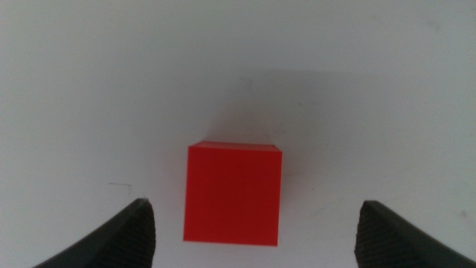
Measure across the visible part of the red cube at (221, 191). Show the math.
Real span ≈ 4.7 cm
Endpoints: (187, 190), (279, 195)
Span in pixels = √((279 − 187)² + (195 − 190)²) = 92 px
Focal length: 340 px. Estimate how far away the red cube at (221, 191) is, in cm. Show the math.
Depth = focal length × real span / span in pixels = 340 × 4.7 / 92 = 17.4 cm
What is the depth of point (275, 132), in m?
0.229
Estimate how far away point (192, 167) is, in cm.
17.1
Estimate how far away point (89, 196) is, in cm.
23.1
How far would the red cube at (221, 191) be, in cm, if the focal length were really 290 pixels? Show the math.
Depth = focal length × real span / span in pixels = 290 × 4.7 / 92 = 14.8 cm
